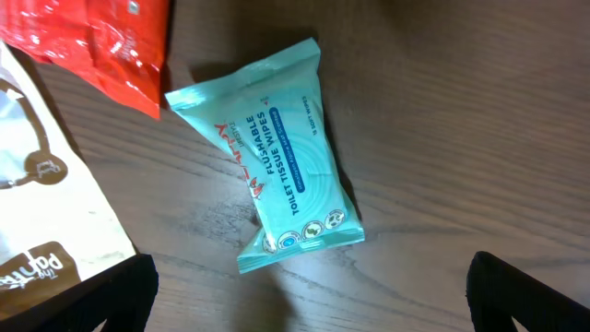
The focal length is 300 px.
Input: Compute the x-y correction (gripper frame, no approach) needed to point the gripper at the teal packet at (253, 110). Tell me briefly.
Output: The gripper should go 2 centimeters left and 3 centimeters up.
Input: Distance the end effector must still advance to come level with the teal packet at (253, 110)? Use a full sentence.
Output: To be level with the teal packet at (253, 110), the gripper must still advance 8 centimeters.
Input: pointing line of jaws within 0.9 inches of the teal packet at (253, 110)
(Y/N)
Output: N
